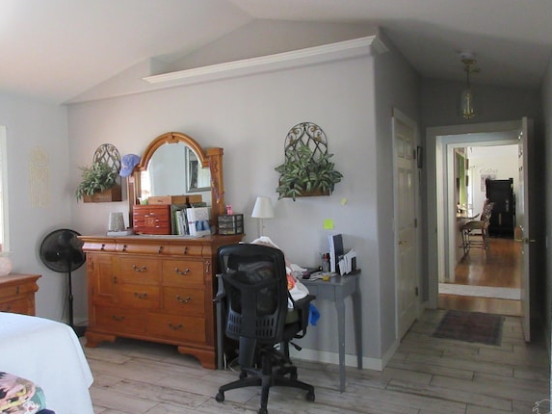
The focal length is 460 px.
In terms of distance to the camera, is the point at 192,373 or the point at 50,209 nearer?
the point at 192,373

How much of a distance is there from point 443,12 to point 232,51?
6.06ft

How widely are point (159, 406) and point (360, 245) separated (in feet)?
5.93

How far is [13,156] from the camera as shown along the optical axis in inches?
167

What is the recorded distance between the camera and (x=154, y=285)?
385 cm

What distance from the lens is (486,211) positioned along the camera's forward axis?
10.1m

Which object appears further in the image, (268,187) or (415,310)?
(415,310)

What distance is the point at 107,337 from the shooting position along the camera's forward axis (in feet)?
13.4

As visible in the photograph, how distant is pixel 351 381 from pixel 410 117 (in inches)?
103

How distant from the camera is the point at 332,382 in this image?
3268 millimetres

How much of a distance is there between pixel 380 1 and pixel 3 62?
2964mm

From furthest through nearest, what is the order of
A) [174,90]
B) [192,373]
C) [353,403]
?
[174,90] → [192,373] → [353,403]

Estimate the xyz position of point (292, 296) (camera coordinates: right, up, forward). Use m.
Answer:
(0.11, -0.59, 3.03)

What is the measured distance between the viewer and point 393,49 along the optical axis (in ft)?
12.8

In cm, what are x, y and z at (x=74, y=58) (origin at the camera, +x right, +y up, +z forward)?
(-172, 127, 389)

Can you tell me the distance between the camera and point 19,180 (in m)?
4.32

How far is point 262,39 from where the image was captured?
387 cm

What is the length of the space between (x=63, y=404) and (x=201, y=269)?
143 cm

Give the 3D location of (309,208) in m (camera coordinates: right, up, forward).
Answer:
(0.27, -0.01, 3.68)

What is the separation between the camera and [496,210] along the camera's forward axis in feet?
40.4

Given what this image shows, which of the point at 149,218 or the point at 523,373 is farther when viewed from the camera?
the point at 149,218

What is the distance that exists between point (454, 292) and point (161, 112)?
434 centimetres

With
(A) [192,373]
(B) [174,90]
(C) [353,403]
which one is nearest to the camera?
(C) [353,403]
